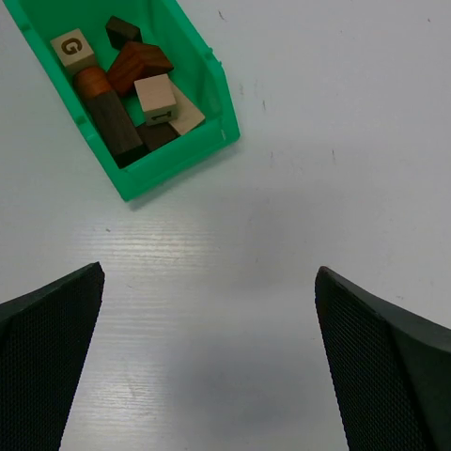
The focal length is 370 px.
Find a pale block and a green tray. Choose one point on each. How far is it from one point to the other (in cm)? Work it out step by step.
Pale block: at (70, 46), depth ≈ 33.9 cm
Green tray: at (41, 19), depth ≈ 34.3 cm
Offset in the image plane ≈ 4.1 cm
Depth offset = 34.3 − 33.9 = 0.4 cm
Straight-line distance = √(offset in the image plane² + depth offset²) = √(4.1² + 0.4²) = 4.1 cm
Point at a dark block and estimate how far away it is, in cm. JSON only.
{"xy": [121, 32], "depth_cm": 34.0}
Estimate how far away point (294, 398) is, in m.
0.33
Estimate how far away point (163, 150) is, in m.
0.31
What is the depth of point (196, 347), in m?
0.33
